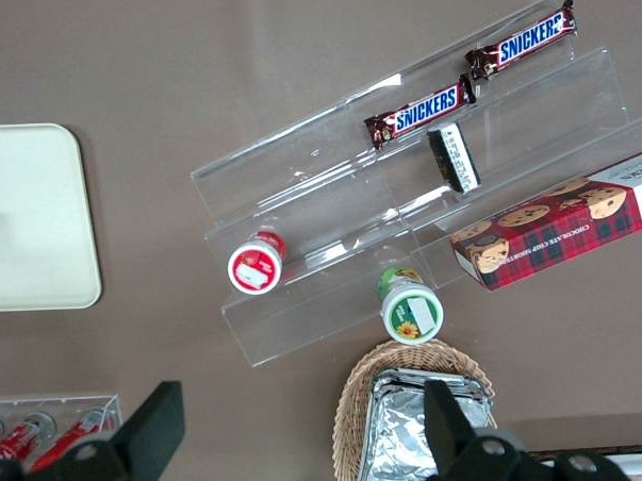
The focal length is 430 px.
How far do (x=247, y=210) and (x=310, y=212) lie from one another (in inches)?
3.31

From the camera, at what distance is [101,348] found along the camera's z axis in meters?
0.637

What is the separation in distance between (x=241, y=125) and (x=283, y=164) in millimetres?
74

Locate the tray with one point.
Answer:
(35,215)

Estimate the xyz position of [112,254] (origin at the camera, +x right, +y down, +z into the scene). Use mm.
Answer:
(-290, 20, 601)

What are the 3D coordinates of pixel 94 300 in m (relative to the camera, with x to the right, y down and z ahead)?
(-0.321, 0.085, 0.613)

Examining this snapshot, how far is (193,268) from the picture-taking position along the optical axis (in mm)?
602

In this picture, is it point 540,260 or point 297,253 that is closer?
point 540,260

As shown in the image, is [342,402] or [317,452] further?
[317,452]

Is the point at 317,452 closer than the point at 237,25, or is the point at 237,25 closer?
the point at 237,25

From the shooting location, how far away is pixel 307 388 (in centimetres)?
63.5

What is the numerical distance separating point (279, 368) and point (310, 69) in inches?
16.56

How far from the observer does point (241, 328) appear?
20.41 inches

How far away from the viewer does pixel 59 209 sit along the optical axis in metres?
0.590

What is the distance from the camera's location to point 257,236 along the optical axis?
45.2 centimetres

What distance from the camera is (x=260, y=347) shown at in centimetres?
49.9

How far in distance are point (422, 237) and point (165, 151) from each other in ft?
1.177

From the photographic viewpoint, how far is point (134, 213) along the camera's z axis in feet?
1.928
